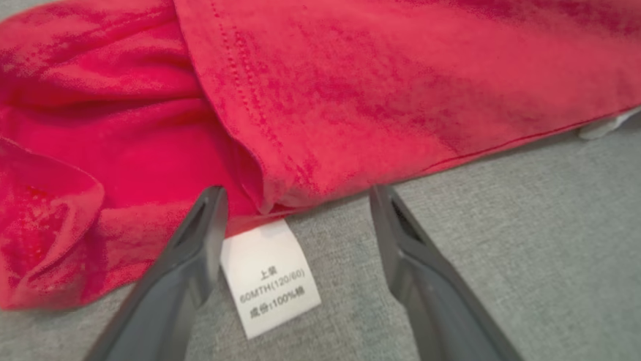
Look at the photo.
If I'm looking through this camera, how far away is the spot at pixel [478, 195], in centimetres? I'd estimate 15.3 centimetres.
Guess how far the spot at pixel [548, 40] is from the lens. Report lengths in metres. It's roughly 0.155 metres from the lens.
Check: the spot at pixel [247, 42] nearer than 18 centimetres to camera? Yes
